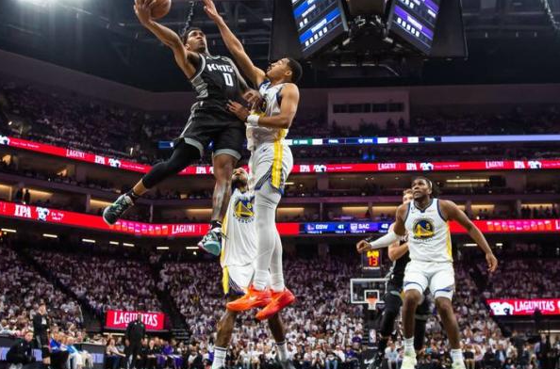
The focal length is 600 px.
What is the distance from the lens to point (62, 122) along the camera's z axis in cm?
3598

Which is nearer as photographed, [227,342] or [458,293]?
[227,342]

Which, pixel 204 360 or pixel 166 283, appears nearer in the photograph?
pixel 204 360

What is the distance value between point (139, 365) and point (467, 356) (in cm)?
1093

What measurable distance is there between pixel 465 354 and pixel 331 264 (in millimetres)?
13684

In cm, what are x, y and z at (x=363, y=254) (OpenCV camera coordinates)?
(245, 207, 1790)

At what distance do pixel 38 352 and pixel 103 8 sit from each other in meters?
22.4

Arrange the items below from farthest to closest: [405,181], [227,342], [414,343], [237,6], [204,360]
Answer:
[405,181]
[237,6]
[204,360]
[414,343]
[227,342]

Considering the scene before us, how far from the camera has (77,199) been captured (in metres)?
35.5

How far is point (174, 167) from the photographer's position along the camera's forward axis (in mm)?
5132

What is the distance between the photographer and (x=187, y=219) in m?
37.2

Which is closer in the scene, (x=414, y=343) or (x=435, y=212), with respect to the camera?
(x=435, y=212)

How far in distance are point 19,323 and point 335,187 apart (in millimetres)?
26453

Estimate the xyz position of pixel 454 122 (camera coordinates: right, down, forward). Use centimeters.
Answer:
(1109, -394, 3883)

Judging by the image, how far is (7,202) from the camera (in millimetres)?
29019

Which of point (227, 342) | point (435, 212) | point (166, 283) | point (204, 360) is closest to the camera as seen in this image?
point (227, 342)

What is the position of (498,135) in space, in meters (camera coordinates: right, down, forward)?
(13.20, -3.01, 37.18)

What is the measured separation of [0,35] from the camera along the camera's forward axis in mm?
34335

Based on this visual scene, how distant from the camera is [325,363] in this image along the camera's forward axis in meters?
20.5

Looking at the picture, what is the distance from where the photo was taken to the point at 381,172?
123ft

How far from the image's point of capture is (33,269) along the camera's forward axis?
29.2 meters

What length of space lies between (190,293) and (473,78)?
22.8m

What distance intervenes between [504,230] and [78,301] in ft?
74.3
